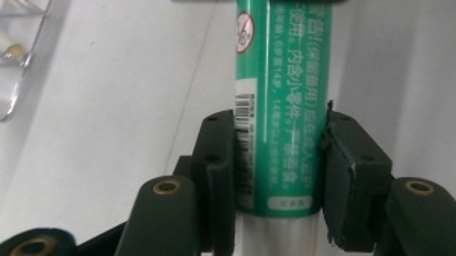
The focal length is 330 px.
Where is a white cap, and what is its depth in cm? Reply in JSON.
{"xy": [277, 240], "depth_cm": 8.6}
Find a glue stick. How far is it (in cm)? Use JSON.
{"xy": [282, 44], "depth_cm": 7.8}
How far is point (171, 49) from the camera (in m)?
0.191
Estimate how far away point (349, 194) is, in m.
0.077
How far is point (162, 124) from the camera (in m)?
0.180
